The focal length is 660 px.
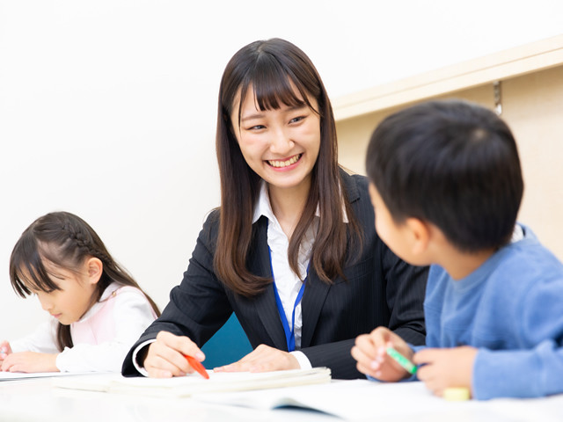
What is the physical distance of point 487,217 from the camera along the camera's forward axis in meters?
0.75

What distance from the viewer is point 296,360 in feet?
3.74

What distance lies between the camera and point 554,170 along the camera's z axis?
2.05m

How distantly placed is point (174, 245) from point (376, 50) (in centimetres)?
122

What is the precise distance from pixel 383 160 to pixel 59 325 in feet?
5.57

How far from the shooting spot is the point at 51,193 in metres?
2.59

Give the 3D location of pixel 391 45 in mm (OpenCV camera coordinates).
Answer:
(455, -683, 2715)

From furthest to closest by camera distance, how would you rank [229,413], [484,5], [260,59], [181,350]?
[484,5] > [260,59] > [181,350] > [229,413]

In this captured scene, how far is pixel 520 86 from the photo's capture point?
2.09 metres

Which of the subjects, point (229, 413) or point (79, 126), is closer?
point (229, 413)

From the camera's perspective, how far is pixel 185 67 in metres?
2.99

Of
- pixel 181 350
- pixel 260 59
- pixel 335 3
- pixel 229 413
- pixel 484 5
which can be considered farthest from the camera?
pixel 335 3

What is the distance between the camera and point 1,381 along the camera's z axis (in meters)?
1.40

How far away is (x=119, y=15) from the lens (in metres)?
2.80

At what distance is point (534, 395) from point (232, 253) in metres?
0.88

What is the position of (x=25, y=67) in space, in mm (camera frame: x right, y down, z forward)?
(-996, -561, 2568)

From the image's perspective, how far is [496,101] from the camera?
84.6 inches

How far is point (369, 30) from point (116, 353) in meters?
1.81

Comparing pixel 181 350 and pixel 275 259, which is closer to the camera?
pixel 181 350

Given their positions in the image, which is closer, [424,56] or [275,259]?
[275,259]

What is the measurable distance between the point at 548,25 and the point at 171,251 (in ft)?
5.71

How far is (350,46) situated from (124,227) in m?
1.26

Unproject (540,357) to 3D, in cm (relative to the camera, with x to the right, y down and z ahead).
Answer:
(27, 15, 69)
